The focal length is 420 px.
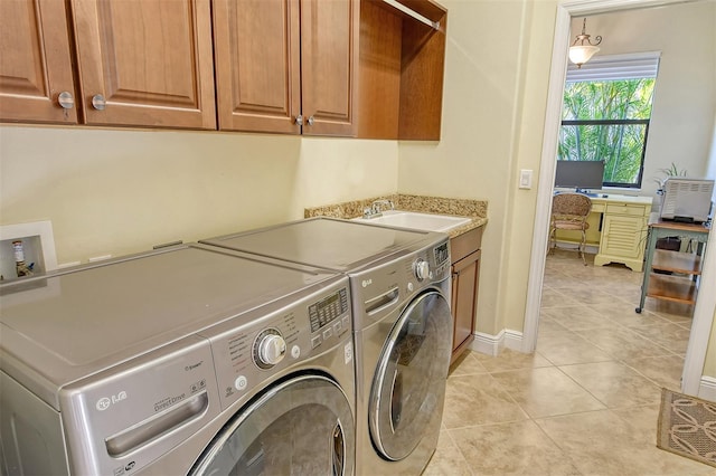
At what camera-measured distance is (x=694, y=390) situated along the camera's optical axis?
236 cm

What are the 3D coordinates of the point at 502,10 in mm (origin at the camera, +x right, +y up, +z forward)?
(826, 1299, 2398)

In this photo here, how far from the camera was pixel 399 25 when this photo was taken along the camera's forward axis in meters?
2.69

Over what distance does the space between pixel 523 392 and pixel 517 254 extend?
866 mm

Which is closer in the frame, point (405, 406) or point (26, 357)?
point (26, 357)

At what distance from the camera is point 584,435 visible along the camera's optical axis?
6.66 ft

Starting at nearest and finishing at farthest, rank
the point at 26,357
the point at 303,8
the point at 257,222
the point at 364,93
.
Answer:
the point at 26,357 → the point at 303,8 → the point at 257,222 → the point at 364,93

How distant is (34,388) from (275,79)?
111 centimetres

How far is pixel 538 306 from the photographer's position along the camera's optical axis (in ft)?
9.02

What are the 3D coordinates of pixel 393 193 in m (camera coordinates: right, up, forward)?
(0.25, 0.31, 2.94)

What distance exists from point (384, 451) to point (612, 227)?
446cm

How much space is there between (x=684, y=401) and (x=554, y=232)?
3360 millimetres

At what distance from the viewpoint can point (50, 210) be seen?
1216 millimetres

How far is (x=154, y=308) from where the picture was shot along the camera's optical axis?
0.89 m

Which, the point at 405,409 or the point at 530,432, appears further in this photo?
the point at 530,432

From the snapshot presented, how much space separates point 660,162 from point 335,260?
510 cm

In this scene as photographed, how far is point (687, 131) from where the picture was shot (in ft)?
15.1

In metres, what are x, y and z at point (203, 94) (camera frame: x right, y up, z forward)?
(-0.44, 0.40, 1.18)

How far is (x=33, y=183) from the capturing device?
1168mm

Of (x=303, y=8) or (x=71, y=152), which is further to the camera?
(x=303, y=8)

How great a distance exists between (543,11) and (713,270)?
66.7 inches

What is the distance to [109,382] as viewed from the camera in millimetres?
620

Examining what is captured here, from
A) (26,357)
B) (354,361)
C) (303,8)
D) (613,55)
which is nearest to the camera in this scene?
(26,357)
